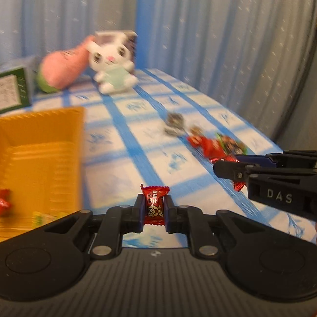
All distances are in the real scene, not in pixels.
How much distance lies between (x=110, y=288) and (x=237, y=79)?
114.6 cm

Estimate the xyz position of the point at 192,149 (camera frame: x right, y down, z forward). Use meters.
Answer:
(0.069, -0.018, 0.366)

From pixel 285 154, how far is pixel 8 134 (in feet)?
1.524

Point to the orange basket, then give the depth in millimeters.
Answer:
[38, 151], 303 millimeters

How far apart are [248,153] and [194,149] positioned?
13.3 centimetres

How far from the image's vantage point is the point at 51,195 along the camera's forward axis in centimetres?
24.1

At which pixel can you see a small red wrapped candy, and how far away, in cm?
[155,195], 14.8 cm

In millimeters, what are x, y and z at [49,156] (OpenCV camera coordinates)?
(-204, -2, 298)

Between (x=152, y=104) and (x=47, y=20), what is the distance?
641 mm

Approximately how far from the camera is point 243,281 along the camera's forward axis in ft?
0.139

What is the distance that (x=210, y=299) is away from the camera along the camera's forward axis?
0.038 m

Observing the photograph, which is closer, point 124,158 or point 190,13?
point 124,158

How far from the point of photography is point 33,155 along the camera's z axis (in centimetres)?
29.2

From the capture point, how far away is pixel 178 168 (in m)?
0.321

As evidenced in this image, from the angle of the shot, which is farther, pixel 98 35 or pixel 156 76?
pixel 156 76

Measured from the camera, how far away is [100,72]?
0.486 metres

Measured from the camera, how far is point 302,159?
14.3 cm

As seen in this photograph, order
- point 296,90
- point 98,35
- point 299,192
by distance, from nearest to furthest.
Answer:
point 299,192 < point 98,35 < point 296,90

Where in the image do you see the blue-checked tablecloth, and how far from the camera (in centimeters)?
(135, 171), 30.5 centimeters

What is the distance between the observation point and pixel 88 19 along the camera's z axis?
0.577 metres
